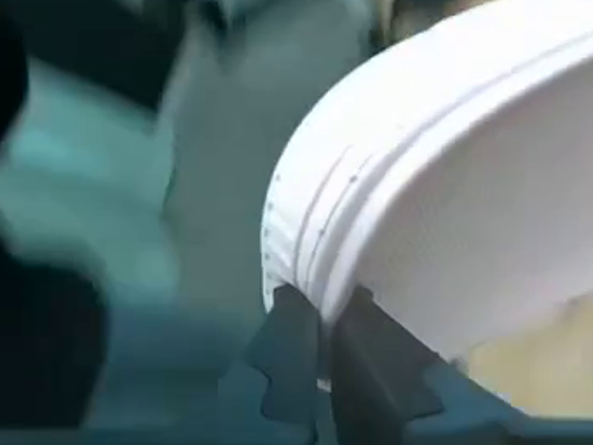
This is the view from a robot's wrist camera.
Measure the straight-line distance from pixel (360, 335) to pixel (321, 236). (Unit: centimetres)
2.2 centimeters

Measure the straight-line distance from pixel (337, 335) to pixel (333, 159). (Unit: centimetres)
3.3 centimeters

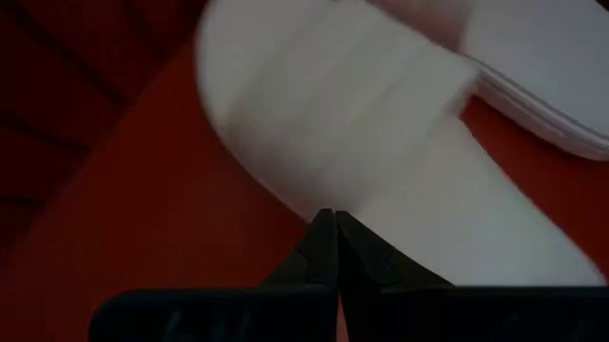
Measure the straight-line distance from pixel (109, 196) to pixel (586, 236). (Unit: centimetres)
26.8 centimeters

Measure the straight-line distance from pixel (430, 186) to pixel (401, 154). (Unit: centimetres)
4.4 centimeters

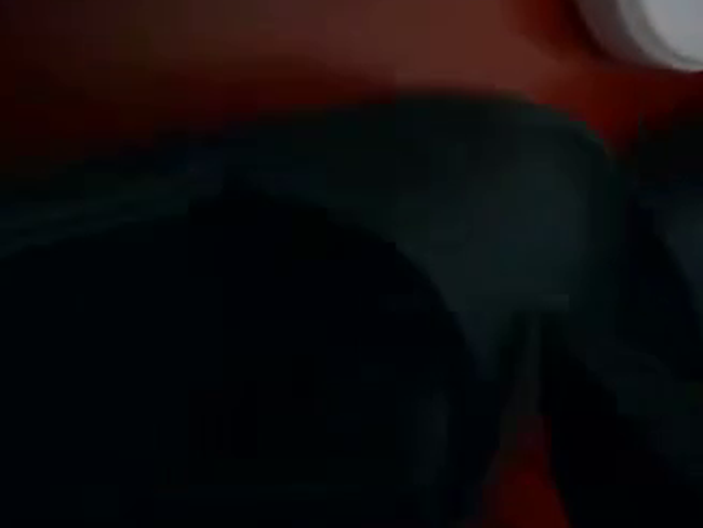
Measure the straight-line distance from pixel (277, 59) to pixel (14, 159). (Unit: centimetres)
6.5 centimeters

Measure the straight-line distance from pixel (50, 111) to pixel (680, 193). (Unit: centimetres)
18.3 centimeters

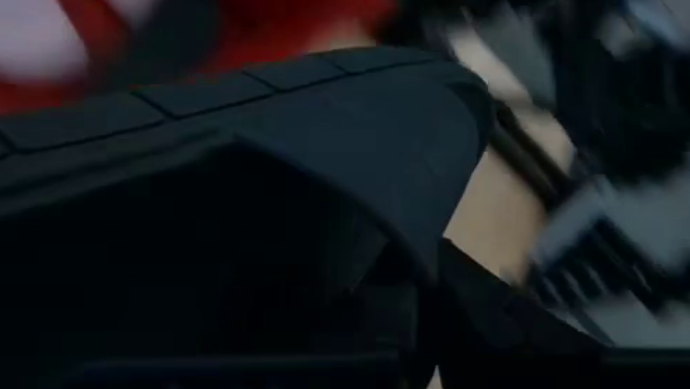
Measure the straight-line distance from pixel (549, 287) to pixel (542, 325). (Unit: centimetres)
85.6 centimeters

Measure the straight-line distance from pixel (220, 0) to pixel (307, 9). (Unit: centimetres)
12.5 centimeters

